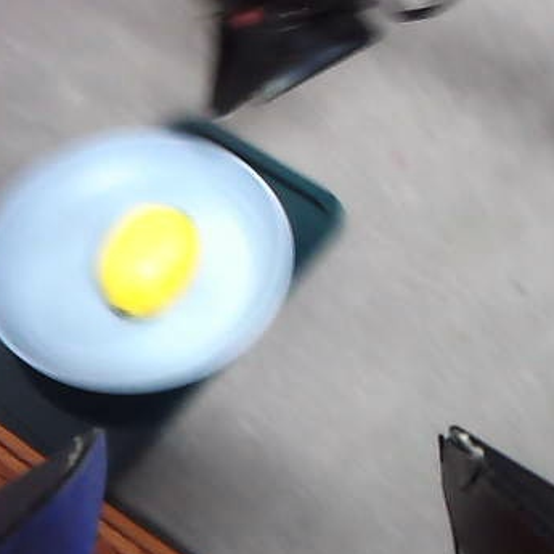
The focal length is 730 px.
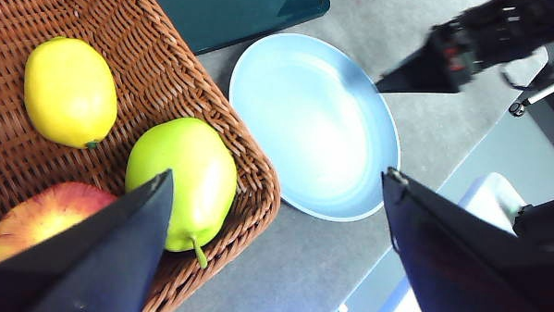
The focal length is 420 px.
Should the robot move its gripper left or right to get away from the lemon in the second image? right
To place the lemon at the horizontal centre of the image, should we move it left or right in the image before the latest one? right
